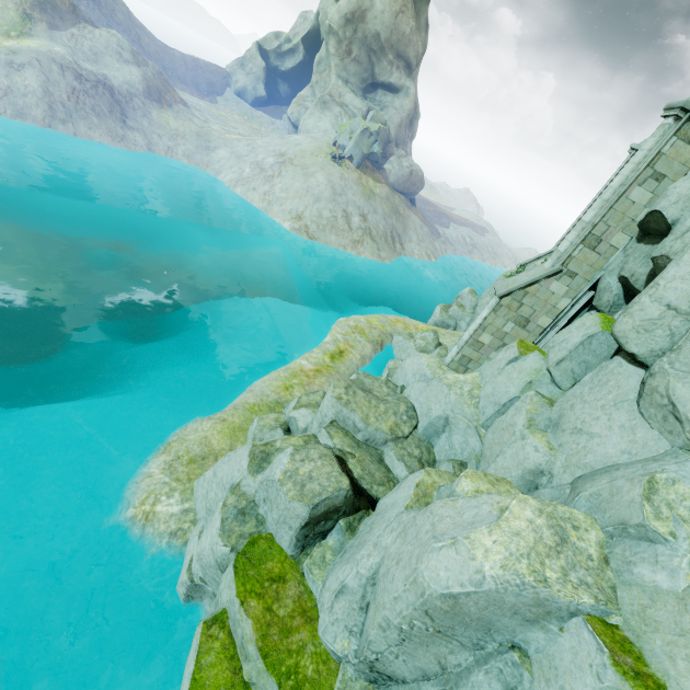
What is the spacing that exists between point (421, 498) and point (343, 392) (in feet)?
14.3

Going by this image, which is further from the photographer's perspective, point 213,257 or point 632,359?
point 213,257

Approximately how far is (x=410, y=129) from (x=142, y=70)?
32.5 metres

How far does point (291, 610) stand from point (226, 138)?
44235mm

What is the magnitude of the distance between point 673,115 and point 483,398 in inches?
366

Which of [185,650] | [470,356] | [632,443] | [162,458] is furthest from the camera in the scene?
[470,356]

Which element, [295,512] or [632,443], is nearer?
[632,443]

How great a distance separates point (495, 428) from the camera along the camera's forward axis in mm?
10180

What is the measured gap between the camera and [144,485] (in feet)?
37.2

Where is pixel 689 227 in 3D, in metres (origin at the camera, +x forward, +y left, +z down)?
(8.21, -8.04, -2.75)

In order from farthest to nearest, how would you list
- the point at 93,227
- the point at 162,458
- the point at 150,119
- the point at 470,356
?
the point at 150,119
the point at 93,227
the point at 470,356
the point at 162,458

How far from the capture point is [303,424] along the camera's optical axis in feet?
43.3

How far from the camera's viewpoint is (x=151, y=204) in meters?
30.5

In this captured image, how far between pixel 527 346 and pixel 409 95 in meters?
47.2

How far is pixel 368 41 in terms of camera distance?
42.3 m

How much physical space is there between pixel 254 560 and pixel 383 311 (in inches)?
924

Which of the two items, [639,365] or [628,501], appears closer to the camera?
[628,501]

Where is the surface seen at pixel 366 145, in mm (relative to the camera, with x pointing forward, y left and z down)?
(39657, -2402, -22631)

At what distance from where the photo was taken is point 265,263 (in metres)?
32.3

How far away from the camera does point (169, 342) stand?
19.4 m

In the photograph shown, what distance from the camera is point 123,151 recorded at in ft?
104

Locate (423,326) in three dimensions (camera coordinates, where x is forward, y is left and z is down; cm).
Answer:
(2882, -642, -150)

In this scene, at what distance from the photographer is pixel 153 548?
34.1ft
